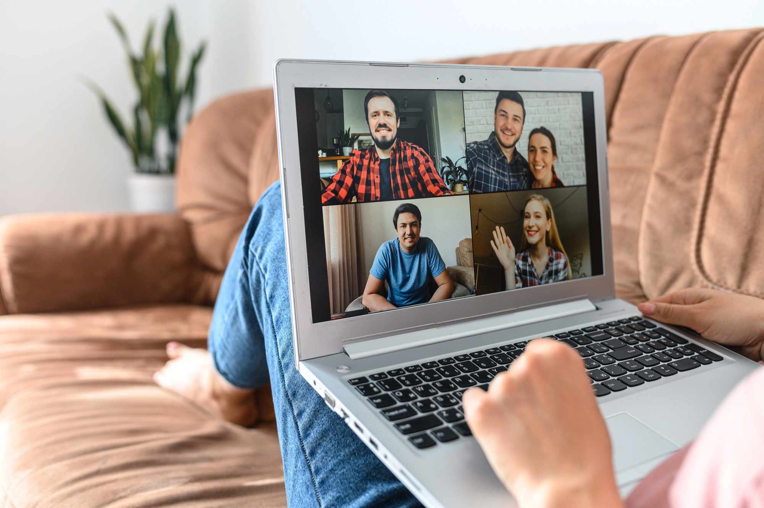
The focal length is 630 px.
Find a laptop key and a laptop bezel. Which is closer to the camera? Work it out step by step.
Laptop key: at (418, 424), depth ≈ 45.3 cm
Laptop bezel: at (418, 80), depth ≈ 57.4 cm
Compare the depths: 45.3 < 57.4
Closer to the camera: laptop key
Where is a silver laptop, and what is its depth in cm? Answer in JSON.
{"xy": [454, 232], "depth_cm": 58.6}
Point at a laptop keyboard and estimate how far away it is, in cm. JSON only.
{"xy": [451, 377], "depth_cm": 51.9}
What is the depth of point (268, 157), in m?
1.29
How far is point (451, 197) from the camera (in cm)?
58.5
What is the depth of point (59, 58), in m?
1.96
